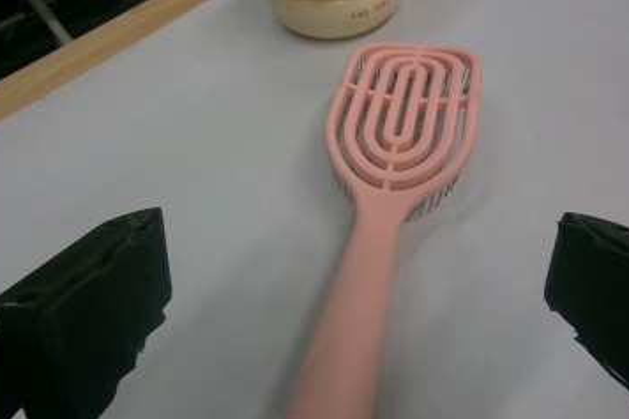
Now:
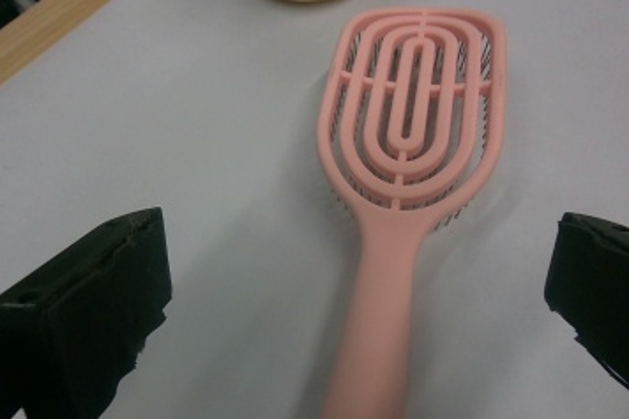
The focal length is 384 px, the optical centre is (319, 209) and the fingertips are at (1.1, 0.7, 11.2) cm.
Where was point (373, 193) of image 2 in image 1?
[368, 177]
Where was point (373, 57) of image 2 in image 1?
[376, 76]
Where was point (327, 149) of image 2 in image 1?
[334, 141]
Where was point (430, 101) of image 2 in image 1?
[419, 110]
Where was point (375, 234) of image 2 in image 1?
[367, 208]
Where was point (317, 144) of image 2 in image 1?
[325, 138]
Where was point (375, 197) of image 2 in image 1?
[370, 180]
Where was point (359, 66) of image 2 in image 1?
[363, 82]
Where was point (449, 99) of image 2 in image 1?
[434, 109]
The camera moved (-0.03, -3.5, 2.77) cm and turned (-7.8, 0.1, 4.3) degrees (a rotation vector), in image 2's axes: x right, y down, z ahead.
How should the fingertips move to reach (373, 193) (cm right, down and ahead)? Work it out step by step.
In image 1: (368, 177)
Lens distortion: small
Without the rotation = (368, 177) rotated by (7.8, -0.1, -4.3) degrees = (364, 120)
Disparity in y = 120 - 193 = -73 px
Pixels from centre = 120 - 209 = -89 px
Depth = (focal length · move down - pixels from centre · move ahead) / disparity = (384 · (-3.5) - (-89) · 2.77) / (-73) = (-1344 - (-246.53)) / (-73) = -1097.47 / (-73) = 15.0 cm
Right of the camera = (x - centre x) · depth / focal length = (373 - 319) · 15.0 / 384 = 2.1 cm
Down from the camera = (y - centre y) · depth / focal length = (193 - 209) · 15.0 / 384 = -0.6 cm
Offset = (right, down, depth) - fingertips = (2.1, -0.6, 15.0) - (1.1, 0.7, 11.2) = (1.0, -1.3, 3.8) cm
Between the fingers? no
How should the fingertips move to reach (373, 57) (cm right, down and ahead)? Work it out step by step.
In image 1: (376, 76)
Lens distortion: small
Without the rotation = (376, 76) rotated by (7.8, -0.1, -4.3) degrees = (366, 10)
Disparity in y = 10 - 57 = -47 px
Pixels from centre = 10 - 209 = -199 px
Depth = (focal length · move down - pixels from centre · move ahead) / disparity = (384 · (-3.5) - (-199) · 2.77) / (-47) = (-1344 - (-551.23)) / (-47) = -792.77 / (-47) = 16.9 cm
Right of the camera = (x - centre x) · depth / focal length = (373 - 319) · 16.9 / 384 = 2.4 cm
Down from the camera = (y - centre y) · depth / focal length = (57 - 209) · 16.9 / 384 = -6.7 cm
Offset = (right, down, depth) - fingertips = (2.4, -6.7, 16.9) - (1.1, 0.7, 11.2) = (1.3, -7.4, 5.7) cm
Between the fingers? no
